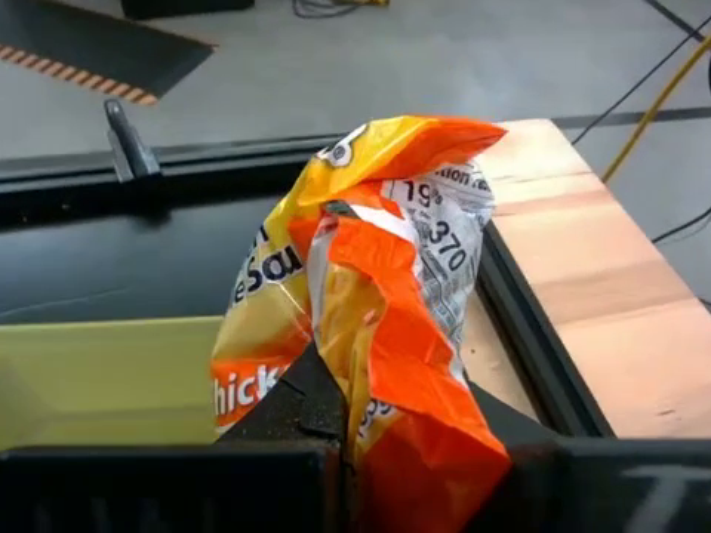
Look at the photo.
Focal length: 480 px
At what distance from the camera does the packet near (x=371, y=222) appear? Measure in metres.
0.095 metres.
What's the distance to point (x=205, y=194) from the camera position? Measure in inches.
12.3 inches.
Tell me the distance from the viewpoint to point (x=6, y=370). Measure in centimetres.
17.7 centimetres.
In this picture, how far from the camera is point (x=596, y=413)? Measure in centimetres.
23.4 centimetres.
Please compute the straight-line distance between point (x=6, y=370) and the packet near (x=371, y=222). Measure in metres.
0.168 metres.
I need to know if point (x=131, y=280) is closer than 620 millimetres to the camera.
Yes.
